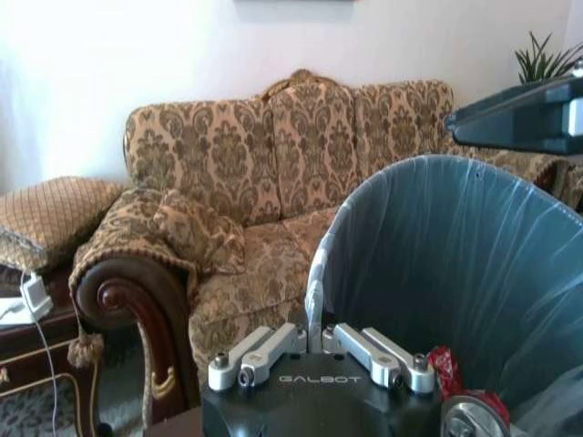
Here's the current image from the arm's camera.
the spot at pixel (x=230, y=101) camera depth	5 ft
distance camera to the spot at pixel (x=342, y=36)	7 ft
depth to the spot at pixel (x=23, y=164)	5 ft
the spot at pixel (x=252, y=351)-the spot at pixel (x=61, y=167) closer to camera	the spot at pixel (x=252, y=351)
